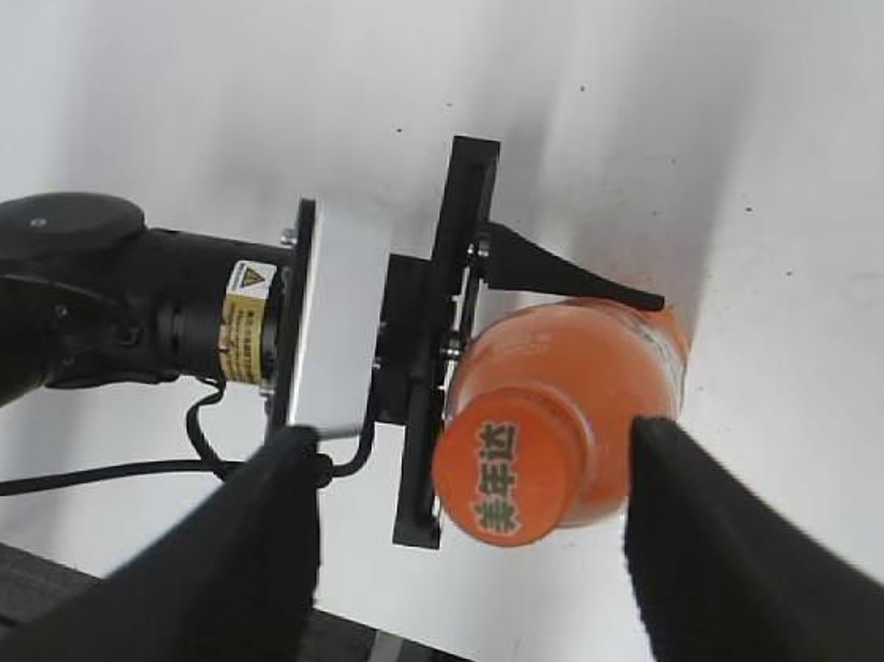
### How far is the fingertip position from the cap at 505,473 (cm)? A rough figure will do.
3 cm.

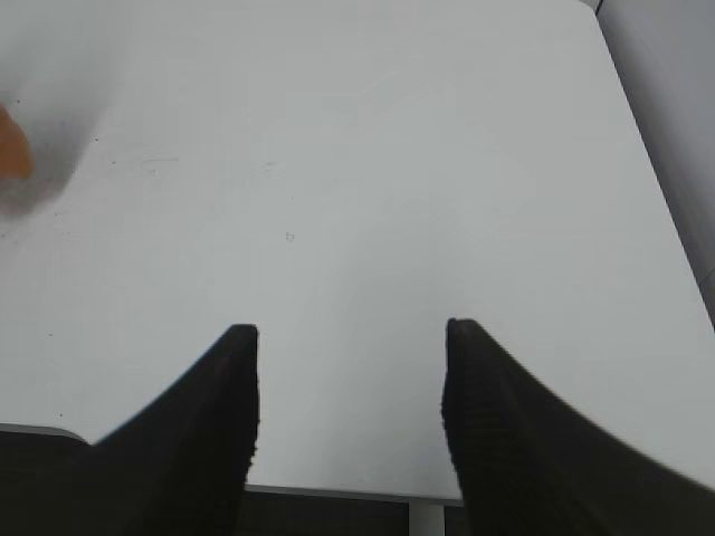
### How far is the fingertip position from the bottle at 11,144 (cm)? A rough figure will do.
39 cm.

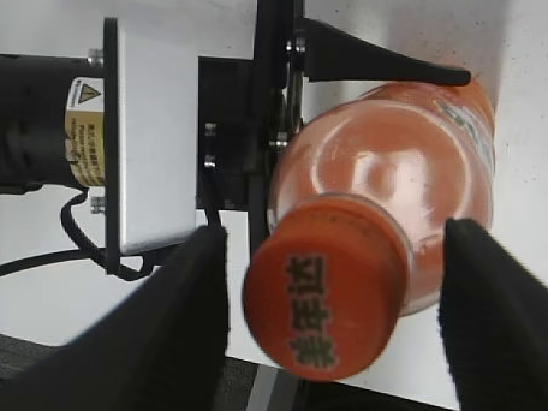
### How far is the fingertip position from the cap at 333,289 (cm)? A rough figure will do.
2 cm.

